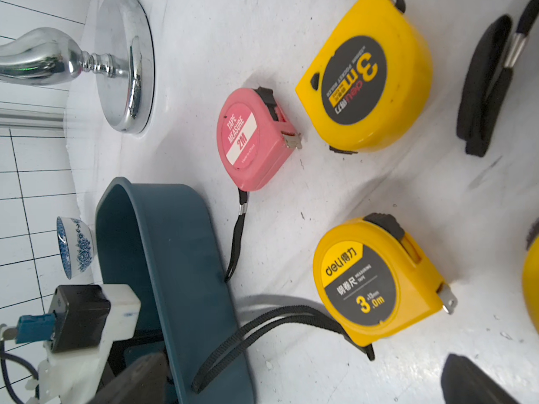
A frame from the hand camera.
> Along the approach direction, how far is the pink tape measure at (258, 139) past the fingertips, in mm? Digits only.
121
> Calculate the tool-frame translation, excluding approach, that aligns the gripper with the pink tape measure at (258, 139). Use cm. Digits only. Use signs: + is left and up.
3.0, 4.0
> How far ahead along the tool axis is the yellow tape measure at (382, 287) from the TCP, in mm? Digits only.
40
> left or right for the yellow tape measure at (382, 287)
right
